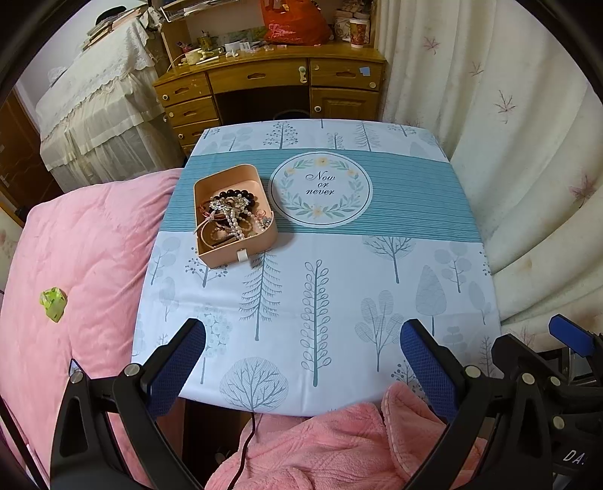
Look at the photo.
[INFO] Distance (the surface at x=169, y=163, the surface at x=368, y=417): 162.9 centimetres
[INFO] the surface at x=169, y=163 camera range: 127.3 centimetres
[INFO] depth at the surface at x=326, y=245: 38.1 centimetres
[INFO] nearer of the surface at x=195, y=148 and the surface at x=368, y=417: The surface at x=368, y=417
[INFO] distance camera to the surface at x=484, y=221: 38.4 centimetres
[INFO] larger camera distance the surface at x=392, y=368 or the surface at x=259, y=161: The surface at x=259, y=161
